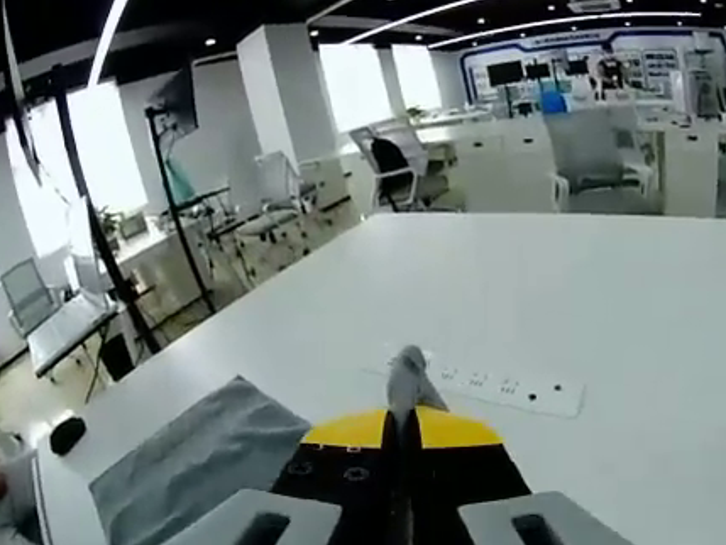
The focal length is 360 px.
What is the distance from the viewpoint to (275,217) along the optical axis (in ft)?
10.36

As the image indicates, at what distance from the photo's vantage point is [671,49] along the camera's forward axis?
11.618 ft

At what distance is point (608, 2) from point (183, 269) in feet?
22.81

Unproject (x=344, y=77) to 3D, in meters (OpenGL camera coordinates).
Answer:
(-0.355, 3.172, -5.244)

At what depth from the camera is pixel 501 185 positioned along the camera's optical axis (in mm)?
2454

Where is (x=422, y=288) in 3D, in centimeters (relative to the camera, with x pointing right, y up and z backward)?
(10.9, -3.0, -66.0)

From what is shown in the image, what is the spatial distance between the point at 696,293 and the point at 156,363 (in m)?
1.00

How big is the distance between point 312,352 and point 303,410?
128 mm

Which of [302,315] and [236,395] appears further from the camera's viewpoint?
[302,315]

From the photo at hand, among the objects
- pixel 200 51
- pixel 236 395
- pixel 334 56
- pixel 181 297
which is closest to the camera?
pixel 236 395

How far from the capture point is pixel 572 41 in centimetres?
453.8

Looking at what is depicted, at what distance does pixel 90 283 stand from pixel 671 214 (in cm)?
294.2

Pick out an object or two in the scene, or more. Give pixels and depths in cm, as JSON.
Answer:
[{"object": "white power strip", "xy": [501, 388], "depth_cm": 39.2}]

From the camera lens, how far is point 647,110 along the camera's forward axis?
204.3 centimetres

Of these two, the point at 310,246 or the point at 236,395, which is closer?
the point at 236,395

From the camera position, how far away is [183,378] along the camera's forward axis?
0.58m

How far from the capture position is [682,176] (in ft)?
5.15

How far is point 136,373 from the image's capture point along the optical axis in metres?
0.63
